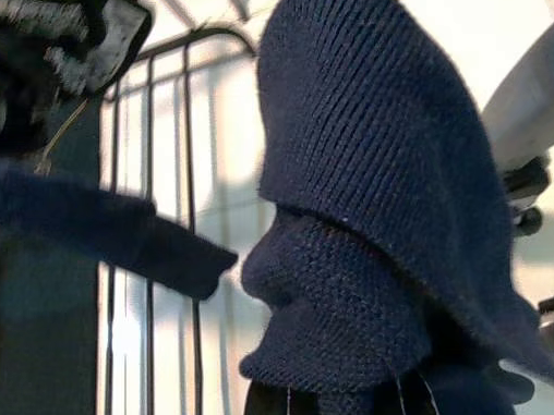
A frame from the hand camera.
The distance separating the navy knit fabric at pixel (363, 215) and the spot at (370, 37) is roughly 2.8 cm.
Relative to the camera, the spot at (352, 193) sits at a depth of 6.5 cm.
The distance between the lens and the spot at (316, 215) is 6.7 cm.
